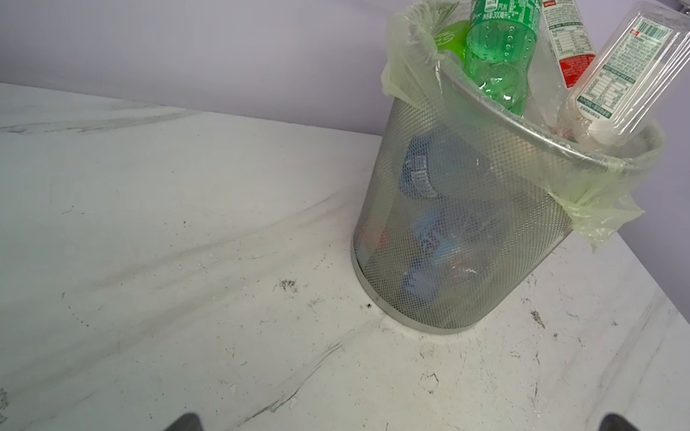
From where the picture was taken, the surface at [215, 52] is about 61.3 cm away.
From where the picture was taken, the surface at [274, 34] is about 60.4 cm away.
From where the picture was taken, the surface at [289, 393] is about 38.7 cm away.
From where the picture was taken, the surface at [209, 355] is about 39.5 cm away.
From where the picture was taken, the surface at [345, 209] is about 57.6 cm away.
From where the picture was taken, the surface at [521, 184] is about 29.1 cm away.
